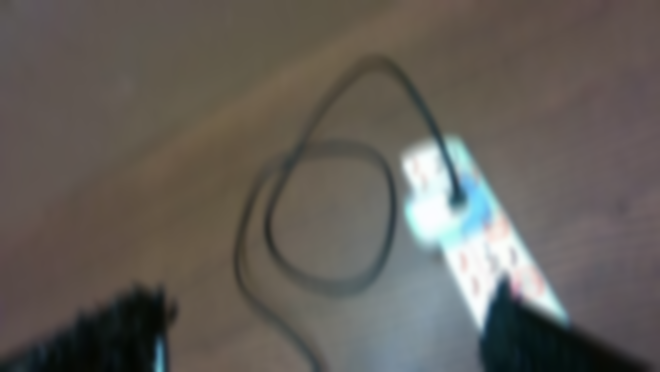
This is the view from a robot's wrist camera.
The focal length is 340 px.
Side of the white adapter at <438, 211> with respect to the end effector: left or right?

right

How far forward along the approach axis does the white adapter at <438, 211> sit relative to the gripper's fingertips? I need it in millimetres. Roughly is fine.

186 mm

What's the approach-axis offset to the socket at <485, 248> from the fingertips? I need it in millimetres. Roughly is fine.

177 mm

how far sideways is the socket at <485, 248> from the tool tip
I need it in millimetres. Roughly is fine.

140 mm right

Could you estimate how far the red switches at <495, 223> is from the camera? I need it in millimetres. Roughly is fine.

303 mm

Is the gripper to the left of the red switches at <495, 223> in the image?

yes

